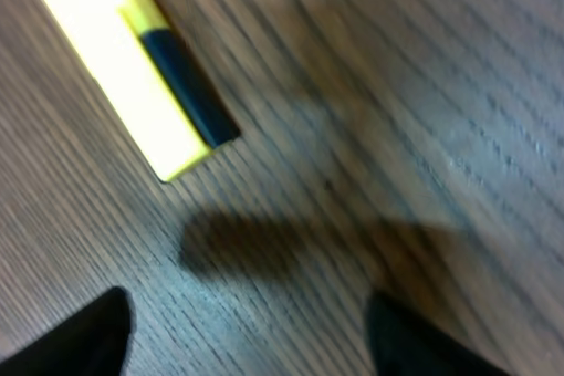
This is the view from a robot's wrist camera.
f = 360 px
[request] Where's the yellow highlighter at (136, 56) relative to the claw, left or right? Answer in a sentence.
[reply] I'd say left.
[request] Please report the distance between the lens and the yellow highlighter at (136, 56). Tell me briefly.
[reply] Looks like 4 inches.
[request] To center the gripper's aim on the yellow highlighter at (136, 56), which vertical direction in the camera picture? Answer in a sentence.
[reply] Camera frame says up.
